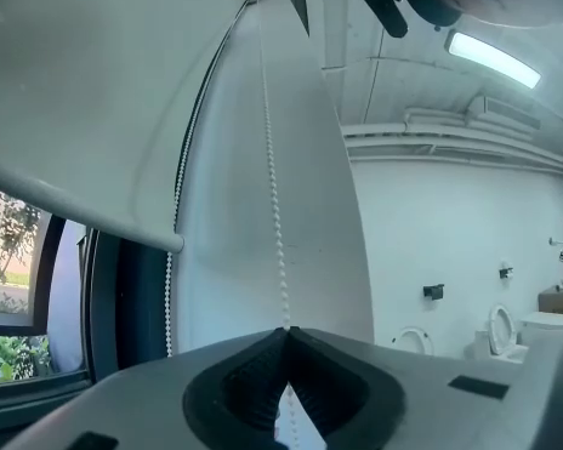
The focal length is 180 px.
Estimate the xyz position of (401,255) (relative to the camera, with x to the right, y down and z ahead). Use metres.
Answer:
(1.133, 0.271, 1.537)

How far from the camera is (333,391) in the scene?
64 millimetres

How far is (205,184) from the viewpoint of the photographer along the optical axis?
0.793ft

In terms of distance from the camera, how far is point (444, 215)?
61.05 inches

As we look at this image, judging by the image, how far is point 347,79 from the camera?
1.338m

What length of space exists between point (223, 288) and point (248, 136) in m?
0.208

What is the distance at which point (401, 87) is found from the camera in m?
1.324

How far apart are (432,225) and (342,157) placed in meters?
1.985

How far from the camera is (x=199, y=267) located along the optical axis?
0.673 feet

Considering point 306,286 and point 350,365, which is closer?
point 350,365

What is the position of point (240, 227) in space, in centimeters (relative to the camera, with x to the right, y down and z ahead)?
(-4.7, 0.2, 21.0)

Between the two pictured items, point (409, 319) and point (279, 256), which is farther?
point (409, 319)

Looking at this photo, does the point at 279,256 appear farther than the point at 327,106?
No

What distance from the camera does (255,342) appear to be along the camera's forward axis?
0.086 meters

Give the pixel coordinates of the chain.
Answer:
(272, 176)

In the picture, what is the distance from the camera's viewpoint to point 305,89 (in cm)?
25.7

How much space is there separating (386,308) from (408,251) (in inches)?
22.88

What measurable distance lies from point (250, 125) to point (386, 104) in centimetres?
197.6
